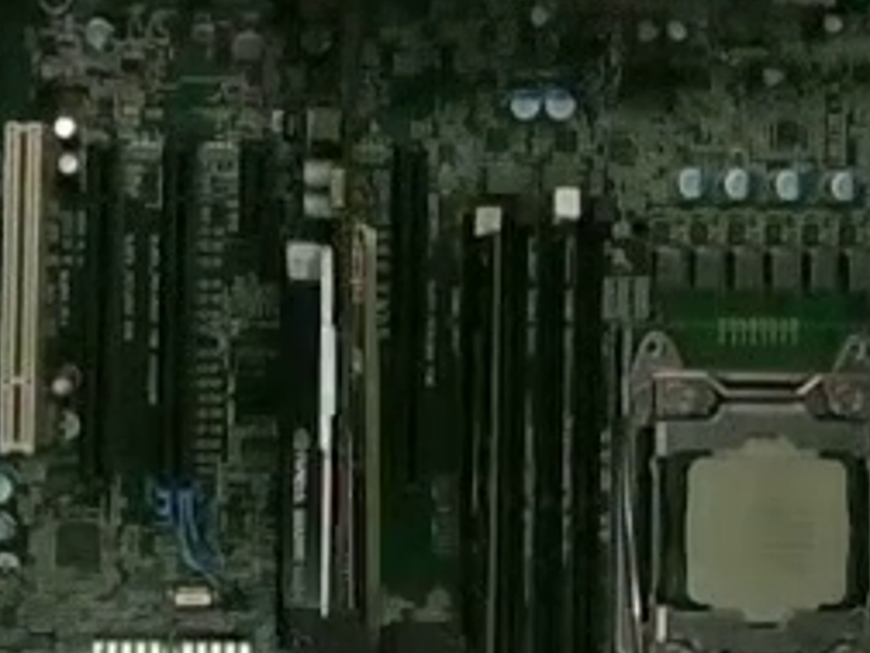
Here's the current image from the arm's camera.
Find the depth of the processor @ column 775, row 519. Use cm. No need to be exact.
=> about 36 cm
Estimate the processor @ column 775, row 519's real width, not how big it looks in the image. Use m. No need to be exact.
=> about 0.04 m
